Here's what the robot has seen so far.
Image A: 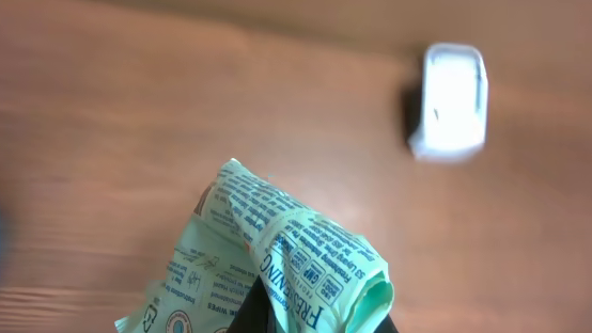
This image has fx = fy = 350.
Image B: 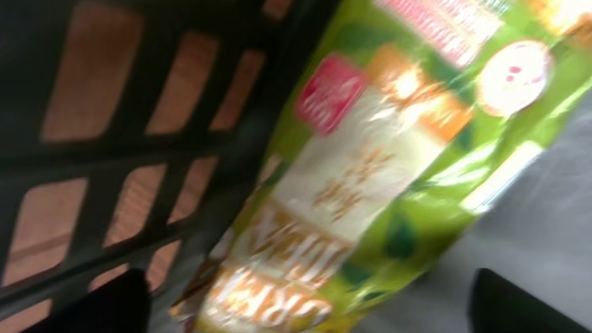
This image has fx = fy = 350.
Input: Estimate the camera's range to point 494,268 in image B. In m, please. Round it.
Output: That's 0.11 metres.
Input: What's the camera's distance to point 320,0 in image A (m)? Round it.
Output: About 0.52 metres from the camera.
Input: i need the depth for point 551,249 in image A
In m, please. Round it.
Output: About 0.51 metres from the camera.
